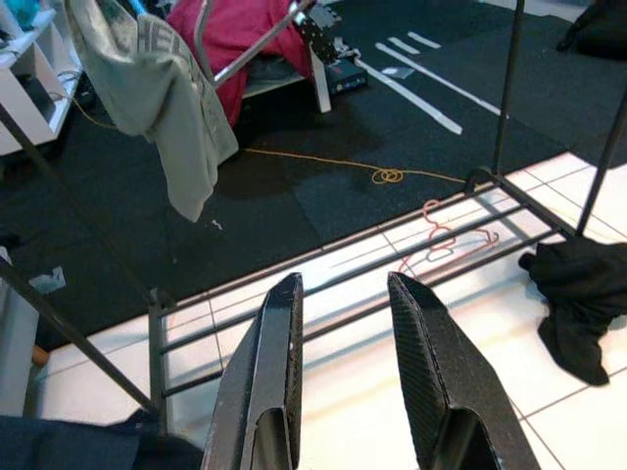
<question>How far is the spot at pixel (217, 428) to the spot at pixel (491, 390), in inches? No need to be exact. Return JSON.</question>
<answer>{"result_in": 2}</answer>
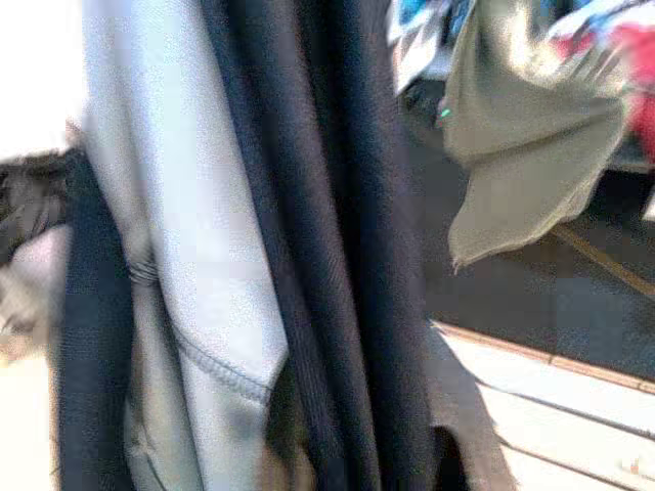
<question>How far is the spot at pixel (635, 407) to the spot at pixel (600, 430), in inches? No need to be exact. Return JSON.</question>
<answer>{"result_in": 4}</answer>
